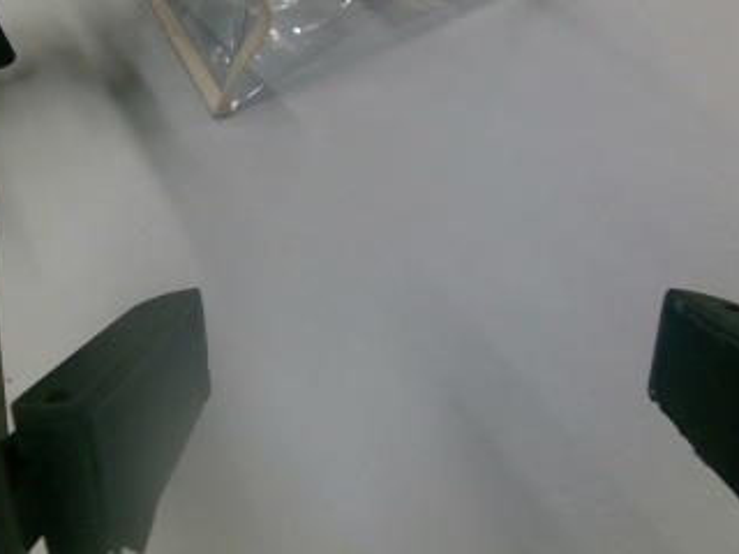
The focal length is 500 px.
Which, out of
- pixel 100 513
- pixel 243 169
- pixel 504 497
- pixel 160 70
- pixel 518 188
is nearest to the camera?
pixel 100 513

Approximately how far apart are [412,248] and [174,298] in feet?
0.479

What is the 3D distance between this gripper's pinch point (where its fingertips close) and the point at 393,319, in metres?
0.094

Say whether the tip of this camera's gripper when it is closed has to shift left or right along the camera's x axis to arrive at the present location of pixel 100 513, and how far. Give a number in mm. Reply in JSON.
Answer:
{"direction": "left", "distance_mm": 45}

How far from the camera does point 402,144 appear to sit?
0.857 feet

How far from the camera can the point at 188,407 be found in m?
0.086

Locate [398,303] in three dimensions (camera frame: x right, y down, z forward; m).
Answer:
(0.012, 0.011, 0.210)

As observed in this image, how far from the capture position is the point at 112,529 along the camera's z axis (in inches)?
2.49

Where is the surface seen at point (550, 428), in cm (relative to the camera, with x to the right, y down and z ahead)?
(6.3, 5.2, 17.1)

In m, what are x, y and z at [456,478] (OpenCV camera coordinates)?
(0.029, 0.068, 0.168)

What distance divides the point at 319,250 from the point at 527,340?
100 millimetres

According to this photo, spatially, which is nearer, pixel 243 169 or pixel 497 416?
pixel 497 416

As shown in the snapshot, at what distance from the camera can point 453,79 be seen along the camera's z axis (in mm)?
284

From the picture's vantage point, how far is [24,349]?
229 mm

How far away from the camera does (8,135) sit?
0.324 metres

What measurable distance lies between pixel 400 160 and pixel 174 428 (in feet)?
0.653

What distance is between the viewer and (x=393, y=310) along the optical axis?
208 millimetres

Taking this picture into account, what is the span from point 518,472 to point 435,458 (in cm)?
2.8

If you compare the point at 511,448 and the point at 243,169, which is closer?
the point at 511,448

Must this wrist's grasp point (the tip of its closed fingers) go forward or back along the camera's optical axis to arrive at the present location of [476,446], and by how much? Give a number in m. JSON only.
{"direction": "forward", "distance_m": 0.061}

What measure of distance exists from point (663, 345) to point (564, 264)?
12.1 centimetres

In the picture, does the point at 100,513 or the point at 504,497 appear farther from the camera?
the point at 504,497

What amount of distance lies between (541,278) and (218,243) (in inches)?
5.92

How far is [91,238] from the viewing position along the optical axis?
0.859 ft

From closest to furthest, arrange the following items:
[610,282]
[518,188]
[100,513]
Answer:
[100,513], [610,282], [518,188]

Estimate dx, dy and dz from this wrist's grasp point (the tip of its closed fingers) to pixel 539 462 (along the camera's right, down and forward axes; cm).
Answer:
(4.5, 5.6, 5.4)

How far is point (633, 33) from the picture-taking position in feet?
0.925
